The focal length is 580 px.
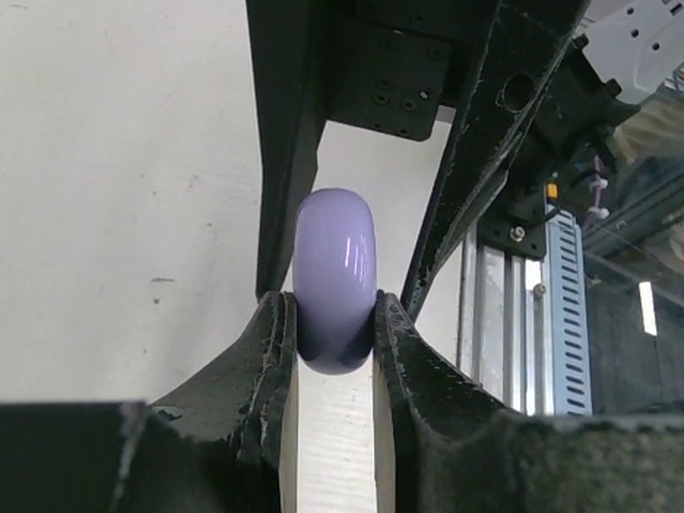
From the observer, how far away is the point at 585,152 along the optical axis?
48.9 cm

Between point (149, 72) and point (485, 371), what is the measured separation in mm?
372

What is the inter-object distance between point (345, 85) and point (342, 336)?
97mm

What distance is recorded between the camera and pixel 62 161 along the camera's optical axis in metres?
0.412

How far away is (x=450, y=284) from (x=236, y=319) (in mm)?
188

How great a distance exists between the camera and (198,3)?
1.716 ft

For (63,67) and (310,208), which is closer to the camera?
(310,208)

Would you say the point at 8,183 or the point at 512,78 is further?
the point at 8,183

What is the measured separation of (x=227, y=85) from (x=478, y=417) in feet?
1.538

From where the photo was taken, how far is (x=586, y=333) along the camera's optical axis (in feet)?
1.712

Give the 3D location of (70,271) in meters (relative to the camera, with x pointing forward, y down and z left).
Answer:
(0.382, 0.010, 0.182)

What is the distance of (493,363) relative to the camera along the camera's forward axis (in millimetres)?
475

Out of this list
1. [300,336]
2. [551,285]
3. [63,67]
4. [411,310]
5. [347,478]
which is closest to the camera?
[300,336]

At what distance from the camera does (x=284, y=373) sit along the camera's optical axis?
3.74 inches

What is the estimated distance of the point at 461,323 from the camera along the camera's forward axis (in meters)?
0.478

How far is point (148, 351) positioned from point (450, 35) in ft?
0.969

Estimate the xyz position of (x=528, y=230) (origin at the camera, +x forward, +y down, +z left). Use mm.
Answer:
(542, -25, -176)

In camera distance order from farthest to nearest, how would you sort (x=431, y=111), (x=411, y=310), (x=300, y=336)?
1. (x=431, y=111)
2. (x=411, y=310)
3. (x=300, y=336)

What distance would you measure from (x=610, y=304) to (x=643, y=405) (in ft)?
0.312

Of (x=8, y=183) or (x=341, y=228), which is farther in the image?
(x=8, y=183)

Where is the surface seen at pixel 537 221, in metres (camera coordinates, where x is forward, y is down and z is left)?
(0.546, -0.034, -0.186)

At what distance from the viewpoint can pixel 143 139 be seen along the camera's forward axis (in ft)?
1.454

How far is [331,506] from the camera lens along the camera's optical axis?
378mm
